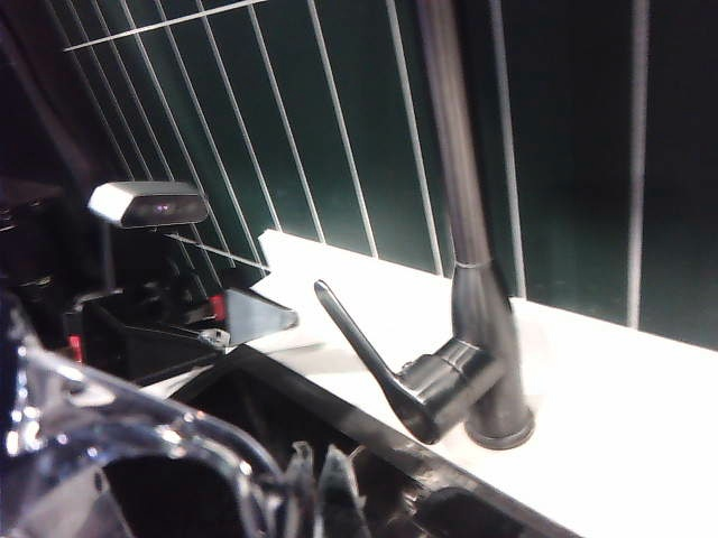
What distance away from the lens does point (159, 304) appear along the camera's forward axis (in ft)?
1.13

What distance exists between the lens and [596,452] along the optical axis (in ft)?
1.09

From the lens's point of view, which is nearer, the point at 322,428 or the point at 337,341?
the point at 322,428

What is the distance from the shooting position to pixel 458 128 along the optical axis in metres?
0.25

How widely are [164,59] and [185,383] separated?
355mm

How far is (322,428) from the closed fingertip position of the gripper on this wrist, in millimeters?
324

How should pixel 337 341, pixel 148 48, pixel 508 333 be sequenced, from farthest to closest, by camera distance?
pixel 148 48 → pixel 337 341 → pixel 508 333

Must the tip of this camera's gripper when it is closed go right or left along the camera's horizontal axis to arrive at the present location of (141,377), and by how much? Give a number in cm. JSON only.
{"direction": "left", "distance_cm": 13.4}

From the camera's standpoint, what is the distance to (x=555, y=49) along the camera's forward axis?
0.28 meters

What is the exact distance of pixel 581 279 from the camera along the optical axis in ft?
1.13

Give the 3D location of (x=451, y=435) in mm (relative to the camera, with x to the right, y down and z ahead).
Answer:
(61, 120, 364)

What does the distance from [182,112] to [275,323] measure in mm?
368

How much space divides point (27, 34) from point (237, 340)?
684 millimetres

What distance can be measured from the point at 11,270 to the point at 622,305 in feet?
1.36

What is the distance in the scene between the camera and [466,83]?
24.3cm

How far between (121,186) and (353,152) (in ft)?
0.61

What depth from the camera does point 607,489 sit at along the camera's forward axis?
30.8 cm

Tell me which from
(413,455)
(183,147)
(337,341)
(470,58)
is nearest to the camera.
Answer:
(470,58)

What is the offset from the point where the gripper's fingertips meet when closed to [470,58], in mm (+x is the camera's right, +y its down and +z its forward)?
(59, -136, 146)

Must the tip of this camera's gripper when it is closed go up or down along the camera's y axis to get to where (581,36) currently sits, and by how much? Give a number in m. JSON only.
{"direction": "up", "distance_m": 0.158}

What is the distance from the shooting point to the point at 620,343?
13.33 inches

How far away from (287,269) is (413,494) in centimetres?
33.9

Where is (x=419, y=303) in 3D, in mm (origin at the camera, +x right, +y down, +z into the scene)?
(49, 33, 464)

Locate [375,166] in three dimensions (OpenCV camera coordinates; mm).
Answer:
(8, -84, 424)

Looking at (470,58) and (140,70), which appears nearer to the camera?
(470,58)

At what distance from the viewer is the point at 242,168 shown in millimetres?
578
